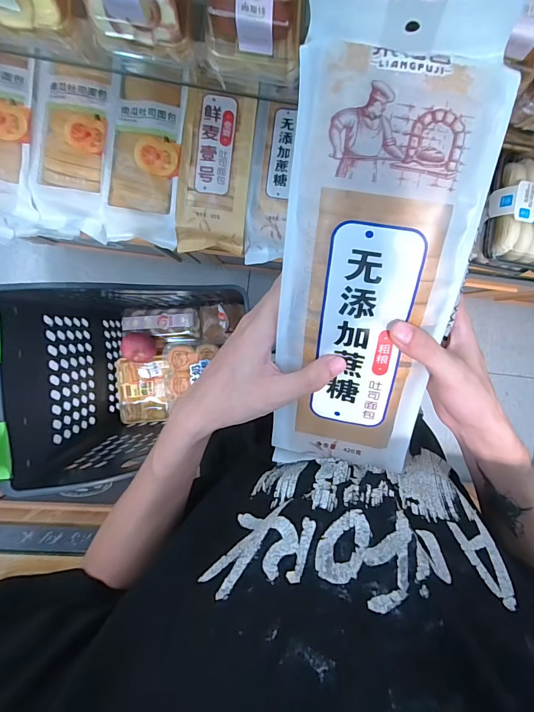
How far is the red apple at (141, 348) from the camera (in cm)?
97.2
